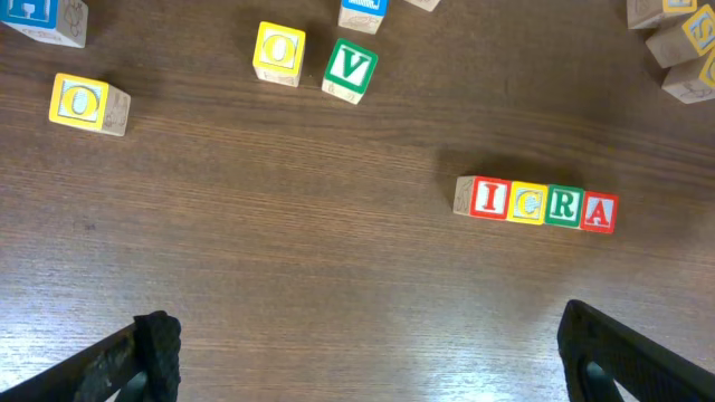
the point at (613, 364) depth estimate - 72 mm
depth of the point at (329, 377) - 283 mm
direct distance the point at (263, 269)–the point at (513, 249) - 203 mm
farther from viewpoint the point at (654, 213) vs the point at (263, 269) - The point at (654, 213)
